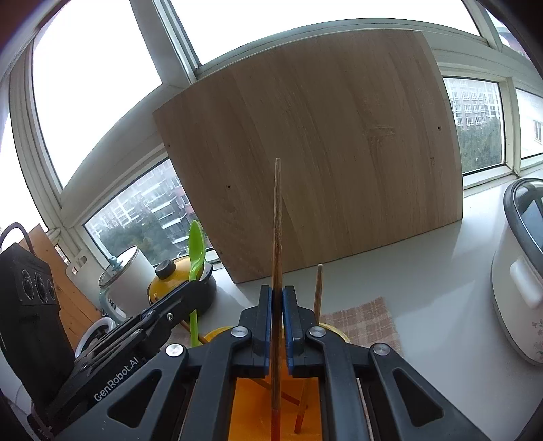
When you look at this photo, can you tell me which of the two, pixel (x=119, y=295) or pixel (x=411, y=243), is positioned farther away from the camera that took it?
Pixel (x=119, y=295).
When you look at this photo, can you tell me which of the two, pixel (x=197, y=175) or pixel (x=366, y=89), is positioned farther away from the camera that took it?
Pixel (x=197, y=175).
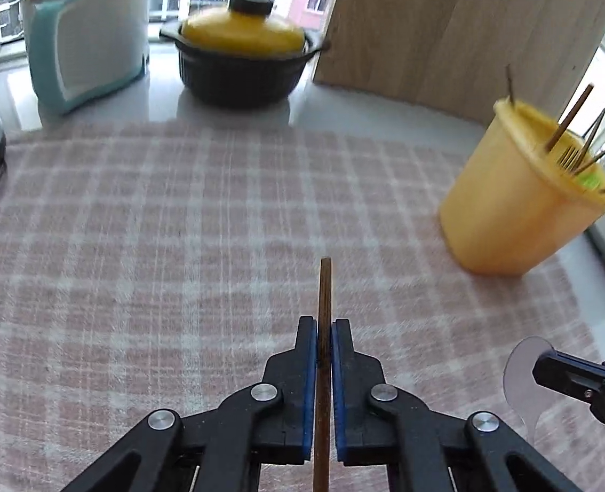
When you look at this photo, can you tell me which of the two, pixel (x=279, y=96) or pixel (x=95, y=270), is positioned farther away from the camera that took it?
Pixel (x=279, y=96).
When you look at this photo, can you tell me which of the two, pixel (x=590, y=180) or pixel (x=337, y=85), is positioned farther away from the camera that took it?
Pixel (x=337, y=85).
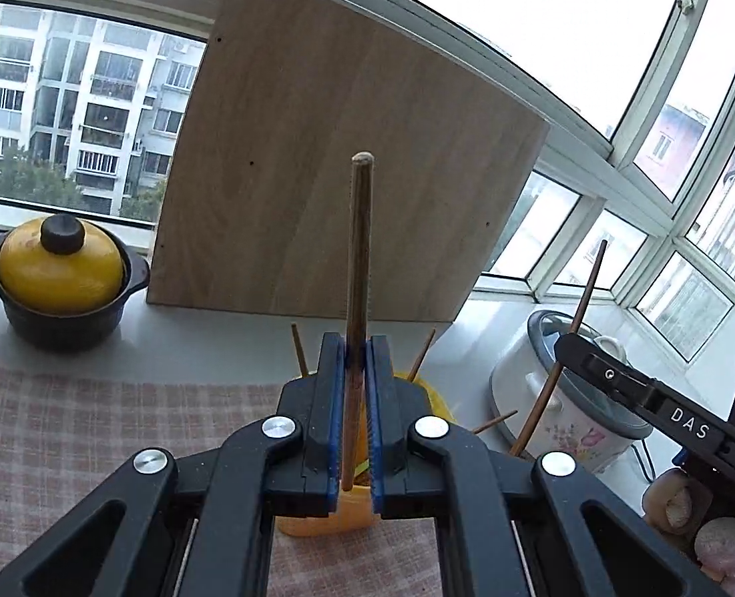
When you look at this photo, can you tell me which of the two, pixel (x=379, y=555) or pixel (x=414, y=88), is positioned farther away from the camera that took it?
Pixel (x=414, y=88).
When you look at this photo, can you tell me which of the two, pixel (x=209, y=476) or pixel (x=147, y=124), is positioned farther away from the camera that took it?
Pixel (x=147, y=124).
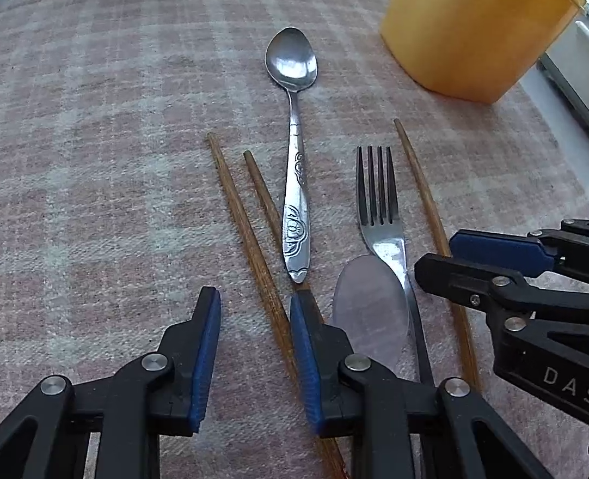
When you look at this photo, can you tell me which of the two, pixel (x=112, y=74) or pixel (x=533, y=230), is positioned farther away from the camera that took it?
Pixel (x=533, y=230).
